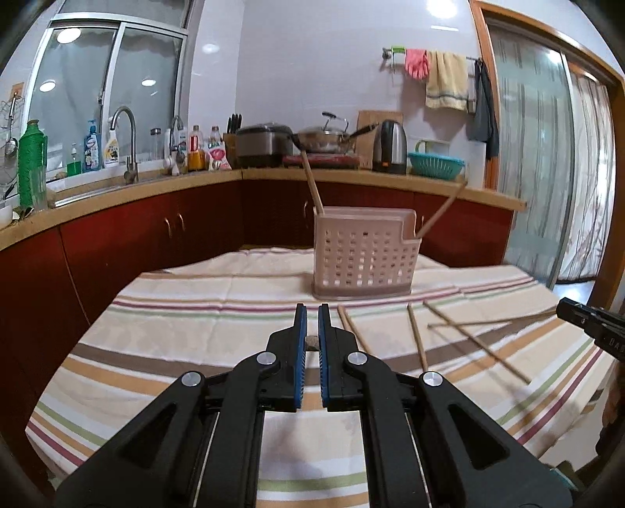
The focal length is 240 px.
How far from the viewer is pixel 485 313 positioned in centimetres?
34.0

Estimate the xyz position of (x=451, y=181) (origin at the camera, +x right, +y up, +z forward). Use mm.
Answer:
(633, 325, 940)

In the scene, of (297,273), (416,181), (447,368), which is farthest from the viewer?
(416,181)

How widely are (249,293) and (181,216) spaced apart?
512mm

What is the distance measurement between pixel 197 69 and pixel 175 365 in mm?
1696

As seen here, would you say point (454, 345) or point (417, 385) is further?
point (454, 345)

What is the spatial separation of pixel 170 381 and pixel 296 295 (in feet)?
0.828

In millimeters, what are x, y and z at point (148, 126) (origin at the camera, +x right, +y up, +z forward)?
(-1022, 779, 1080)

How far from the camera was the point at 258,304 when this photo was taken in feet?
1.253

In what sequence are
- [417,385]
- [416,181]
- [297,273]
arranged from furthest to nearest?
[416,181]
[297,273]
[417,385]

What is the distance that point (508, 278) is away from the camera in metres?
0.462

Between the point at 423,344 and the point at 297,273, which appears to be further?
the point at 297,273

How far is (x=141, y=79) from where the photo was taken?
0.906 metres

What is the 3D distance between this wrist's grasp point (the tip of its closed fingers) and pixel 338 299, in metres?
0.275

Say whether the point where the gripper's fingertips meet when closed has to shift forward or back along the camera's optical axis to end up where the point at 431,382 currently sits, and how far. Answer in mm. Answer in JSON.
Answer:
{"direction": "back", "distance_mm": 70}

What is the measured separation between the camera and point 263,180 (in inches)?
37.60

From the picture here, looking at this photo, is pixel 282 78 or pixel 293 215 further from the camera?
pixel 282 78

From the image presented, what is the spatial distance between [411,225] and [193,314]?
1.328 ft

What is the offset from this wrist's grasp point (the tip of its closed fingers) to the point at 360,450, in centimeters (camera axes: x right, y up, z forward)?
(4.3, -14.4, 2.9)

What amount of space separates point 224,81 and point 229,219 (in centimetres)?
119.8

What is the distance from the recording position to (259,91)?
4.591 ft

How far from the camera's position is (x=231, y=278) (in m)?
0.457

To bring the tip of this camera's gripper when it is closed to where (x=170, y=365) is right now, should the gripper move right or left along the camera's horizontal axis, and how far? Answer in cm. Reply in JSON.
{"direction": "left", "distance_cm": 17.8}

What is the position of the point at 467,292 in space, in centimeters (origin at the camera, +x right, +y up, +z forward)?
(31.3, -8.2, 41.0)

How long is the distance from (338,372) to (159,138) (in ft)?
5.011

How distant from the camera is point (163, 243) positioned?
682mm

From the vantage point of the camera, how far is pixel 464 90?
84.1 centimetres
